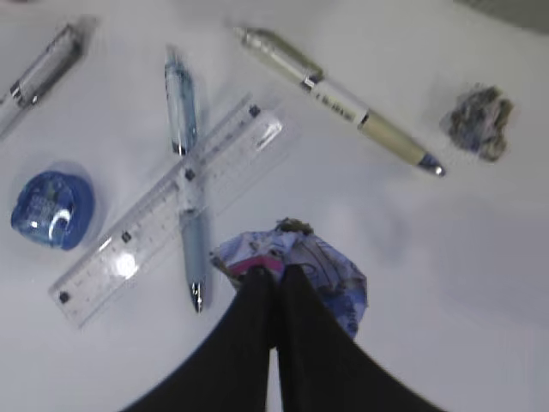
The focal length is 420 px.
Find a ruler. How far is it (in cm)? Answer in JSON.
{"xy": [252, 139], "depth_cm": 24.6}
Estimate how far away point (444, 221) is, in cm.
23.9
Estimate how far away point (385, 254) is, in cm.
23.9
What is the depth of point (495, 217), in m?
0.239
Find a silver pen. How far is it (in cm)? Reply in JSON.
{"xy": [262, 42], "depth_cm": 24.2}
